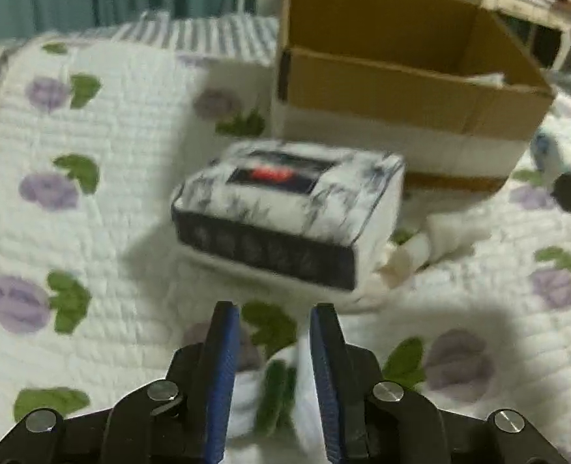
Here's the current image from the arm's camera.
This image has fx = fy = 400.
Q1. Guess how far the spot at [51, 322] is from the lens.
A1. 8.0 in

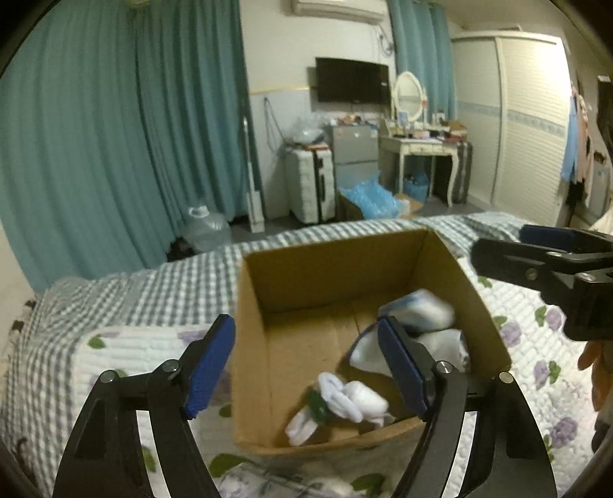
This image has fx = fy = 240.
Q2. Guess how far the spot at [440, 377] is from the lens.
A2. 2.6 in

